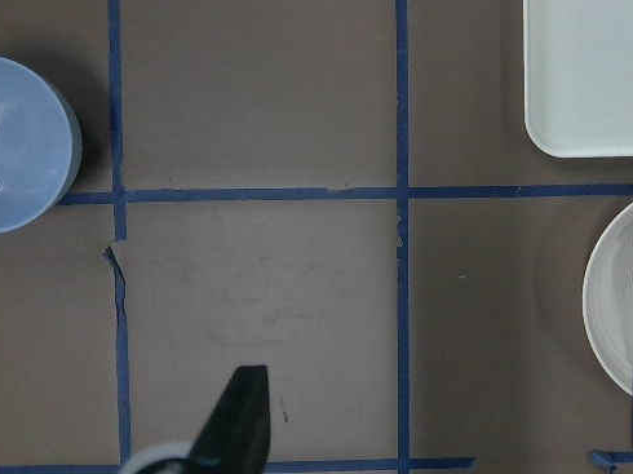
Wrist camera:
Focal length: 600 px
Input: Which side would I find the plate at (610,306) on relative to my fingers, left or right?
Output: Right.
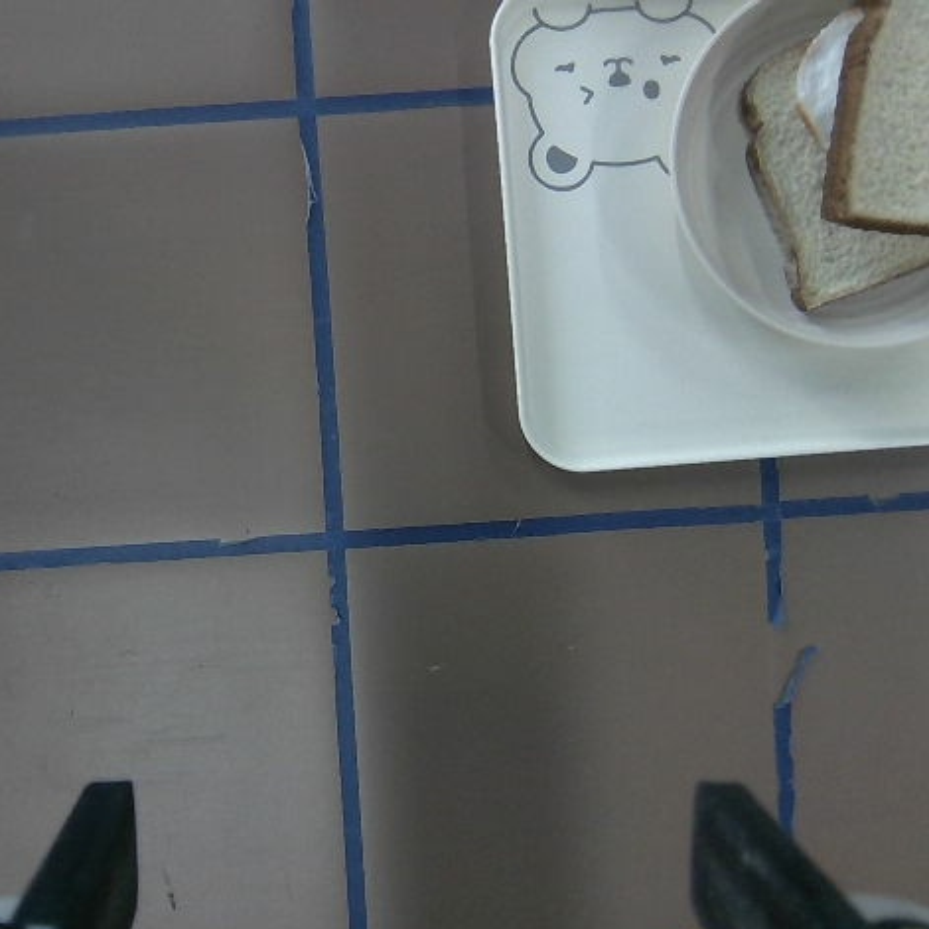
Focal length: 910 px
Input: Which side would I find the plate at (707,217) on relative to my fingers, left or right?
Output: Right.
